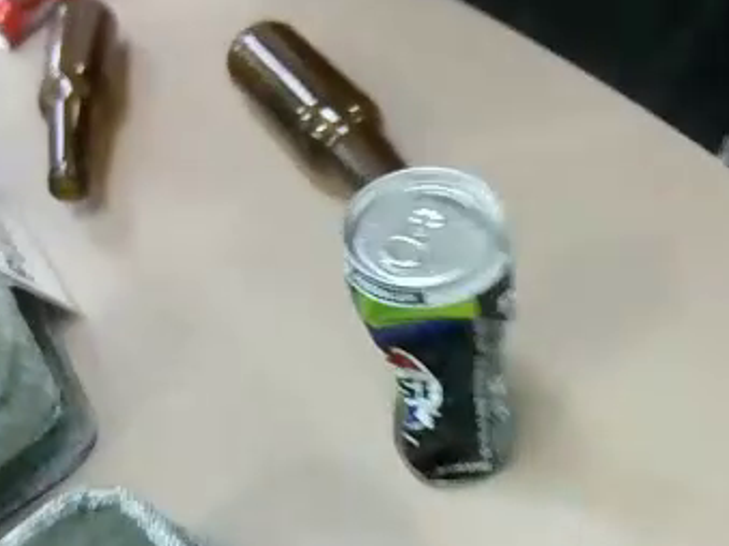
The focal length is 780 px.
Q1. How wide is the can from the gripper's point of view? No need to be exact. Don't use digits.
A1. Five centimetres.

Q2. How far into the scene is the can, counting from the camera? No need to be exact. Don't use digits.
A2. Twenty-four centimetres.

